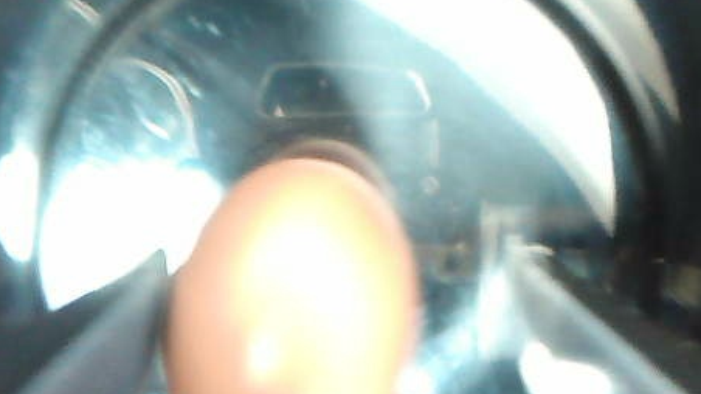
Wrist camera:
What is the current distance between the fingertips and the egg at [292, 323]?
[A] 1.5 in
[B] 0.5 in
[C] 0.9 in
[A]
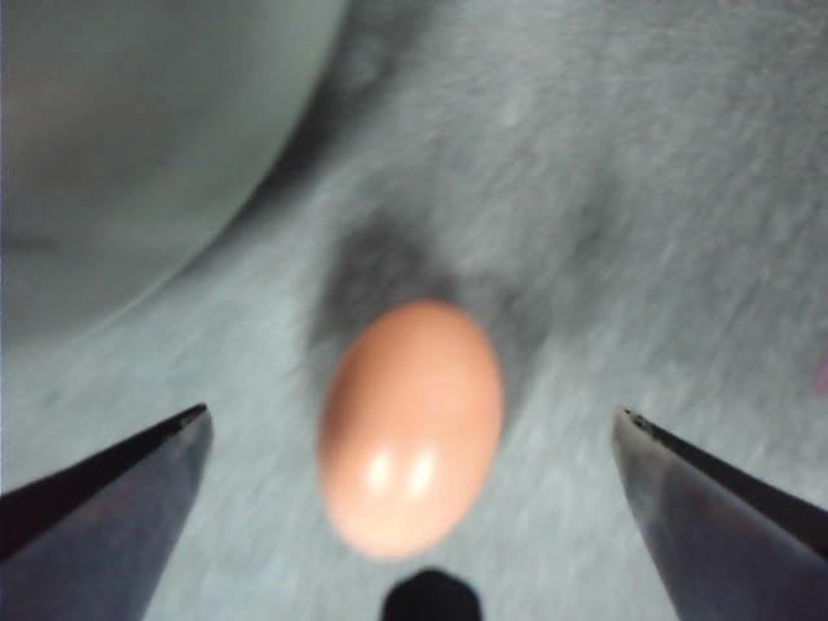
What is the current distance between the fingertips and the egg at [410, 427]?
0.3 in
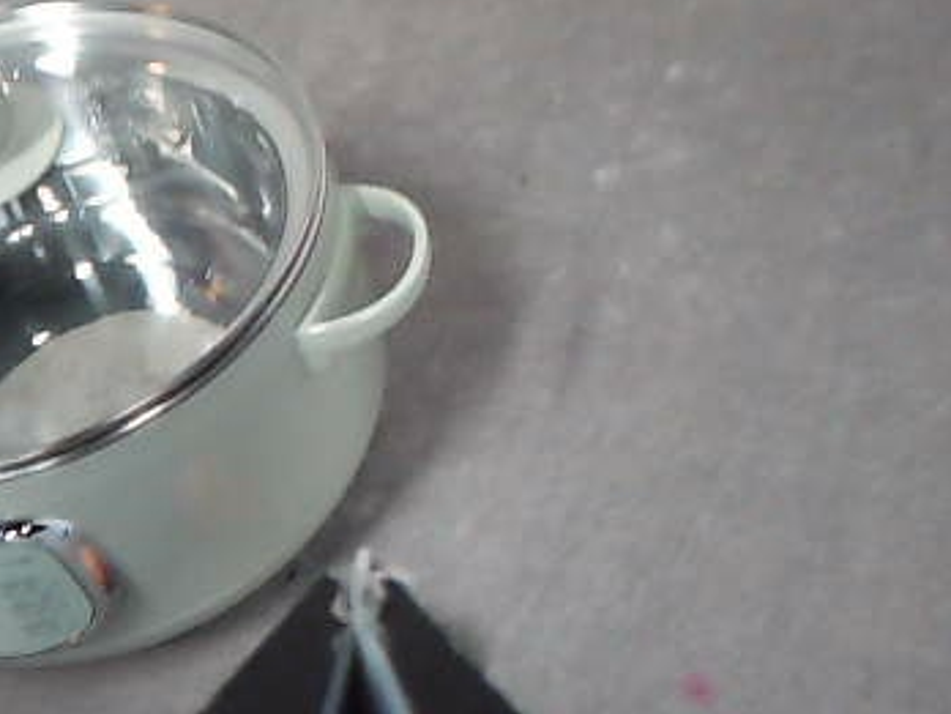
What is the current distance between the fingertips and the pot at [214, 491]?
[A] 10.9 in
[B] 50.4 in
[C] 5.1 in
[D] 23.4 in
[A]
